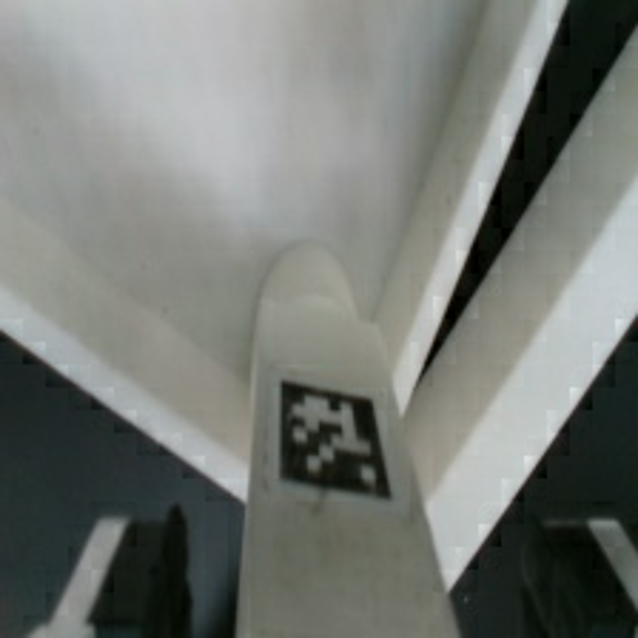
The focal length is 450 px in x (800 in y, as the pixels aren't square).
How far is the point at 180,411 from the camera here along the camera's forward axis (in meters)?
0.122

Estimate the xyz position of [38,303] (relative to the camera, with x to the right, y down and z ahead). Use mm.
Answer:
(-71, -1, 113)

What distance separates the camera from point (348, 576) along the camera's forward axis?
6.6 centimetres

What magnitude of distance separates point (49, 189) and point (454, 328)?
0.128 m

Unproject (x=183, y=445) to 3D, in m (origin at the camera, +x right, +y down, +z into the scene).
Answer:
(-0.038, 0.020, 0.122)

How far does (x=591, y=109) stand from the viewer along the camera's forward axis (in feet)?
0.462

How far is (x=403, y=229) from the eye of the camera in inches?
5.66

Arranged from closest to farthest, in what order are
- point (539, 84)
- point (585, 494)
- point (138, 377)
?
point (138, 377)
point (539, 84)
point (585, 494)

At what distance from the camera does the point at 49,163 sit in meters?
0.127

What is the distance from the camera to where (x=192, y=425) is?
0.397ft

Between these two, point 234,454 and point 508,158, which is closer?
point 234,454

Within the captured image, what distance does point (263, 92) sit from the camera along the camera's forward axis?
0.427 ft

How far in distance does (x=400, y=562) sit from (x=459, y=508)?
0.077 meters

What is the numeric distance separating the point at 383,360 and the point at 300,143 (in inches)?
1.94

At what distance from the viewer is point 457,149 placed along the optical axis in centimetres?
12.7

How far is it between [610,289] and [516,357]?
27 mm

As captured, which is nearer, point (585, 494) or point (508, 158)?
point (508, 158)

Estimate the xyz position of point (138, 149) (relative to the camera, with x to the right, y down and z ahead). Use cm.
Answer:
(-5.3, -2.7, 12.9)

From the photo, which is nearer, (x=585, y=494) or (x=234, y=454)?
(x=234, y=454)

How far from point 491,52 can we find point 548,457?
0.096 metres

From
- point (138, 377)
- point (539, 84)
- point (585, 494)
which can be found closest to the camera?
point (138, 377)

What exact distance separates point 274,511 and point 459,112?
0.302 feet

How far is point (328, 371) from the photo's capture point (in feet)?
0.325
